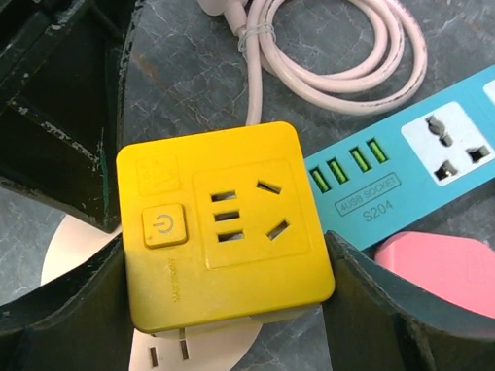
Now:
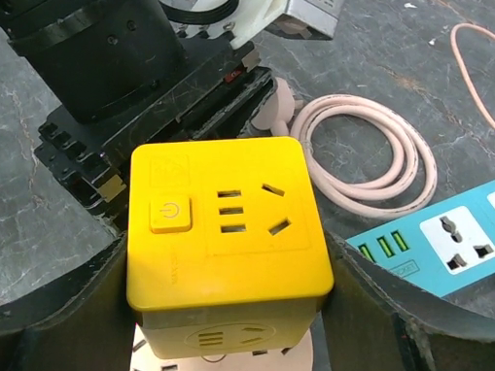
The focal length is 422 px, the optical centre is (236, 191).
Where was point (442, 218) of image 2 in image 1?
[429, 118]
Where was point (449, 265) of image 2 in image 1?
[437, 175]
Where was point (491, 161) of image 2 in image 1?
[486, 48]
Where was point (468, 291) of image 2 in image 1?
[460, 206]
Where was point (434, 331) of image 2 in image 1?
on the gripper
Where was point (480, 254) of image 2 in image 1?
[474, 159]
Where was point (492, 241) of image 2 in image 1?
[488, 141]
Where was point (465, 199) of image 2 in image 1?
[456, 93]
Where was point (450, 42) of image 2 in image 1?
out of view
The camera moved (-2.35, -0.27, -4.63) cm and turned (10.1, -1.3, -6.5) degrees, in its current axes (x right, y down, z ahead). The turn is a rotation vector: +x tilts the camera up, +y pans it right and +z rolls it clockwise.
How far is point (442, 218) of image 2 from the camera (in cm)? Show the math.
Same point in image 1: (429, 118)
Lens distortion: small
With the camera's turn undone = (429, 118) rotated by (-10.1, 1.3, 6.5) degrees = (441, 215)
Disparity in y = 215 - 218 = -3 px, too small to triangulate
Depth ~ 24.6 cm
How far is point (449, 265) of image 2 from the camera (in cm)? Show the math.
Same point in image 1: (437, 175)
Lens distortion: small
With the camera's turn undone = (437, 175) rotated by (-10.1, 1.3, 6.5) degrees = (448, 274)
Disparity in y = 274 - 265 = 9 px, too small to triangulate
Depth ~ 23.3 cm
